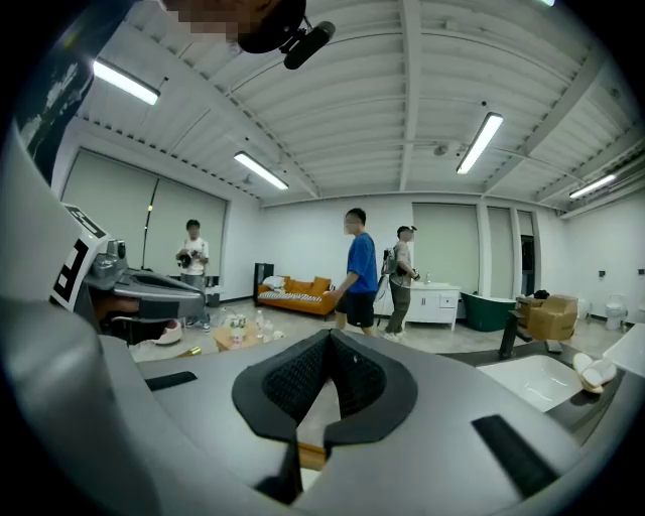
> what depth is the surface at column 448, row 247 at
8.7 feet
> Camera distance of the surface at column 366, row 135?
5.6 feet
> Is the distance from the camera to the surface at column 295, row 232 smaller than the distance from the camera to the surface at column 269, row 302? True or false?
false
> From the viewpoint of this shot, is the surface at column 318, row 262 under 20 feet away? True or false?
true
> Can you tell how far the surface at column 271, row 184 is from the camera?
10.4 feet
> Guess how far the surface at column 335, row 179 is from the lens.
9.7 feet
